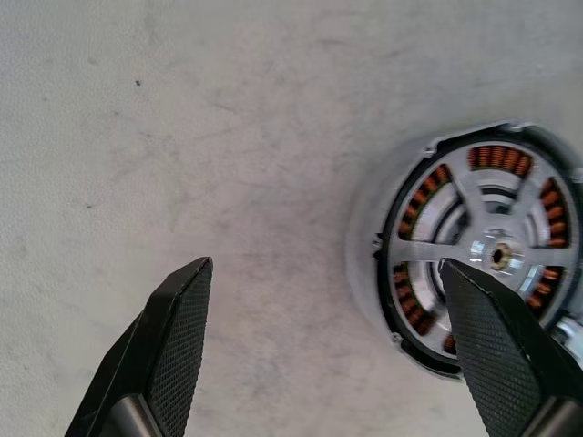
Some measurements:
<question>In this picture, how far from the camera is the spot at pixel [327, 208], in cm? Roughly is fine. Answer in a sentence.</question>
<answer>The camera sees the spot at pixel [327, 208] at a depth of 14 cm.</answer>
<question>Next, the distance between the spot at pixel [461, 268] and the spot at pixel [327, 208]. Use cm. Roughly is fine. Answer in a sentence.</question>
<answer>A string stretched from the spot at pixel [461, 268] to the spot at pixel [327, 208] would measure 6 cm.</answer>
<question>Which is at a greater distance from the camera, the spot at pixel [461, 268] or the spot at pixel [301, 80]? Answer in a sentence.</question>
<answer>Of the pair the spot at pixel [461, 268] and the spot at pixel [301, 80], the one farther out is the spot at pixel [301, 80].</answer>
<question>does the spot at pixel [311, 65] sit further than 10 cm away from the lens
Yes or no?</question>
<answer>Yes</answer>
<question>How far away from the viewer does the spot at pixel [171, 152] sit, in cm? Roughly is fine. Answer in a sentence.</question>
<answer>The depth of the spot at pixel [171, 152] is 12 cm.</answer>
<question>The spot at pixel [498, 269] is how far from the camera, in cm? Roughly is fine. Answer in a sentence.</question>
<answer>The z-distance from the camera to the spot at pixel [498, 269] is 12 cm.</answer>
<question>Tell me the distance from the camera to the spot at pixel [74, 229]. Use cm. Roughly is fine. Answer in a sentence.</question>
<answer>The spot at pixel [74, 229] is at a depth of 12 cm.</answer>
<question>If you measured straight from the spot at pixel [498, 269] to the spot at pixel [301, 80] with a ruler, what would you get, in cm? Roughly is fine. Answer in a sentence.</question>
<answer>Taking depth into account, the spot at pixel [498, 269] and the spot at pixel [301, 80] are 10 cm apart.</answer>
